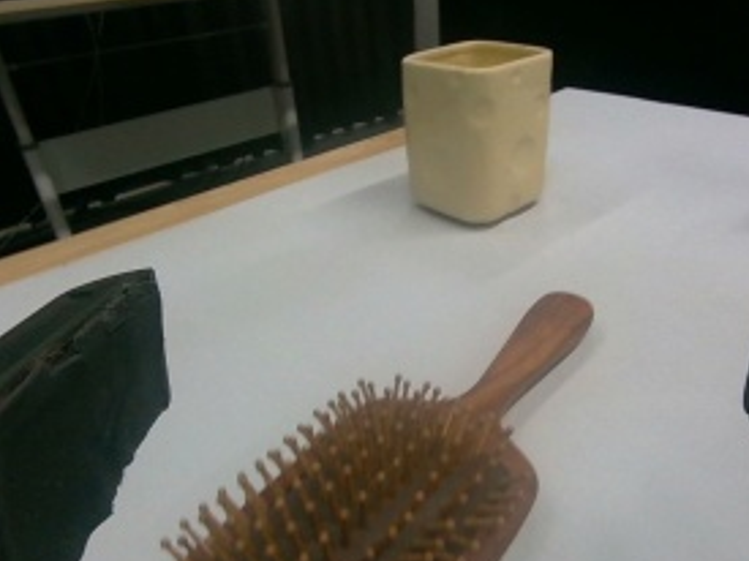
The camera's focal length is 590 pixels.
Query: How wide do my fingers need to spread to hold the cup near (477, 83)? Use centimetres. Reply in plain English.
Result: From the image, the width of the cup near (477, 83) is estimated at 9.7 centimetres.
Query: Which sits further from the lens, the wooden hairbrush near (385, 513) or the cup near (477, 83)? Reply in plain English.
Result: Of the cup near (477, 83) and the wooden hairbrush near (385, 513), the more remote from the camera is the cup.
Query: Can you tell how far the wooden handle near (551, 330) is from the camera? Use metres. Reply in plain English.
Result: The wooden handle near (551, 330) sits 0.285 metres from the camera.
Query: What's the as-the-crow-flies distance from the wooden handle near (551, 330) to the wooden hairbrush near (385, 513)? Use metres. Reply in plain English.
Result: Measured in 3D, the distance from the wooden handle near (551, 330) to the wooden hairbrush near (385, 513) is 0.135 metres.
